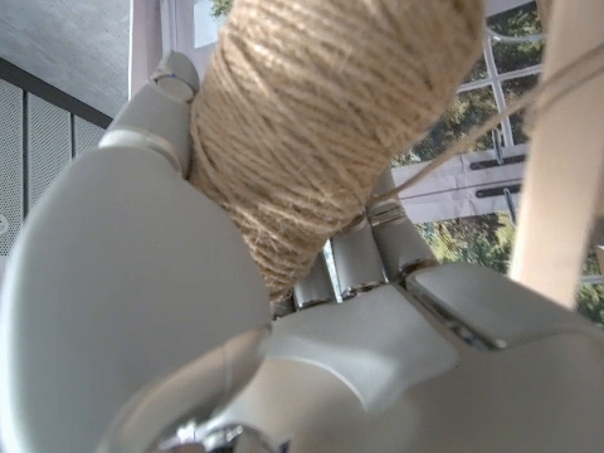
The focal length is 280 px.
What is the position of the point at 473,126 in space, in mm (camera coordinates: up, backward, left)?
(163, -553, -299)

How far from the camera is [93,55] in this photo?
1037mm

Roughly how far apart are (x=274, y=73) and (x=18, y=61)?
1.54 m

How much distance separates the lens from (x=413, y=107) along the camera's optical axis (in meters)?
0.07

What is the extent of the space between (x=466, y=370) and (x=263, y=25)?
0.254 ft

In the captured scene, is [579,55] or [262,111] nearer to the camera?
[262,111]

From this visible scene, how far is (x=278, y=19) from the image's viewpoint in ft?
0.21

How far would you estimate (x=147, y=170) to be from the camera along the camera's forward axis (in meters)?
0.06

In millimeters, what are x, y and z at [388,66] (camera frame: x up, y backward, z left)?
(33, -66, -18)

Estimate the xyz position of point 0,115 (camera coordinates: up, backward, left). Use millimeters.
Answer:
(386, -912, 1134)

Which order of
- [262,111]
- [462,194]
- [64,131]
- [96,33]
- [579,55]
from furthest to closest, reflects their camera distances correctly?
[64,131]
[96,33]
[462,194]
[579,55]
[262,111]

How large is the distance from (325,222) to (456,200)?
0.53m

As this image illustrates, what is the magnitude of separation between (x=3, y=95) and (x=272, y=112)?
149.6 cm

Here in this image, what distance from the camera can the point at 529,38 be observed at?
0.56 meters

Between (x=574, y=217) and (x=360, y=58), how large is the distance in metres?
0.19

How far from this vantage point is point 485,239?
0.53 m

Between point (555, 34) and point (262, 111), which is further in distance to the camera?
point (555, 34)

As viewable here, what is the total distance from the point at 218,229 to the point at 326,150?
3.4cm

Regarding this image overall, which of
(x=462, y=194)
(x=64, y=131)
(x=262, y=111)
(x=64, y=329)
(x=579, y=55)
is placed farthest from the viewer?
(x=64, y=131)

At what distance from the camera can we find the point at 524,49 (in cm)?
55.9

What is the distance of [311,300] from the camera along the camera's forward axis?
103mm

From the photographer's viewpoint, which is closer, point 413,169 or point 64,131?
point 413,169

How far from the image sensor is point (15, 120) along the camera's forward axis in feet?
3.15
